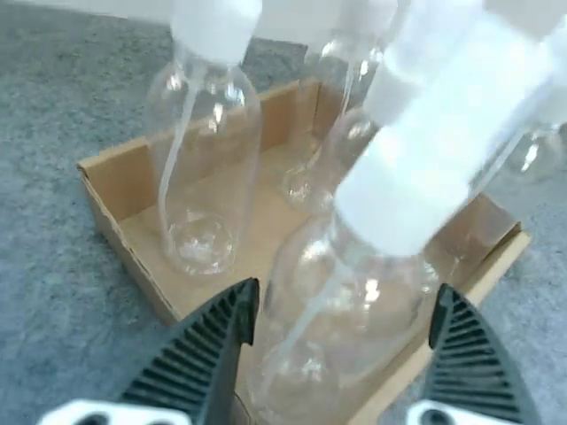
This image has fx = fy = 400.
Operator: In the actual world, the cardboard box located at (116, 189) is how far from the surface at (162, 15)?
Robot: around 21.3 centimeters
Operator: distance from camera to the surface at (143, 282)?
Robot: around 16.9 centimeters
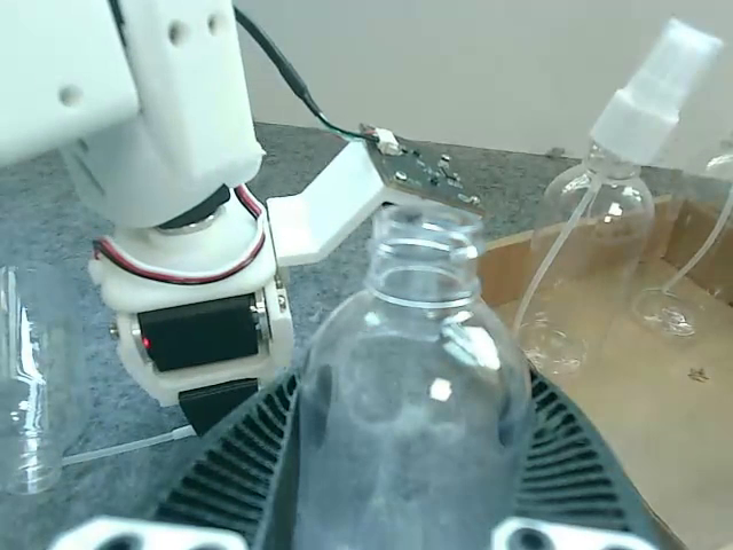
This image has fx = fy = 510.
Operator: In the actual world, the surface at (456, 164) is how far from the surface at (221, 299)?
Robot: around 29.8 centimeters
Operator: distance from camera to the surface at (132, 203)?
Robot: around 12.4 centimeters
